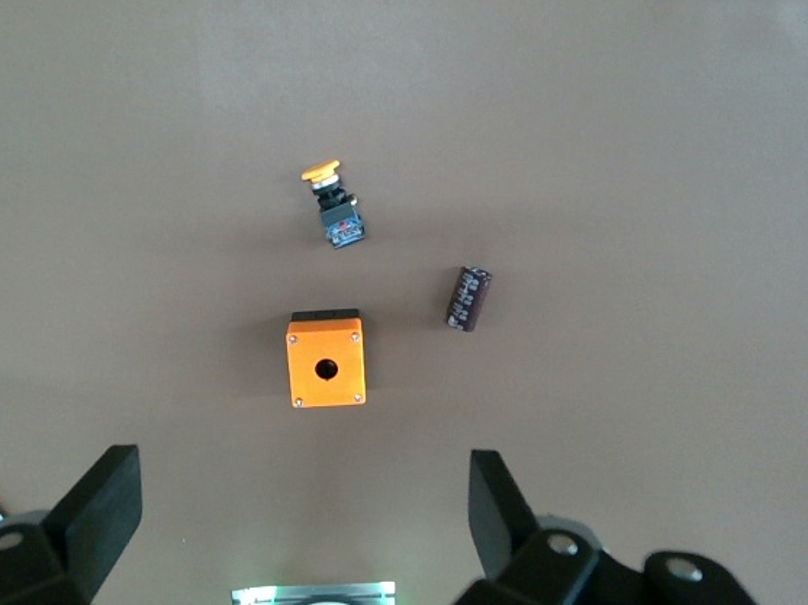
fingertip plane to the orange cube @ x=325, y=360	38.0 centimeters
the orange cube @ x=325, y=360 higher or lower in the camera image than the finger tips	higher
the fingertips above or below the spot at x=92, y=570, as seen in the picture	above
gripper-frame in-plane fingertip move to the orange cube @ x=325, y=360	left 0.7 centimeters / down 8.4 centimeters
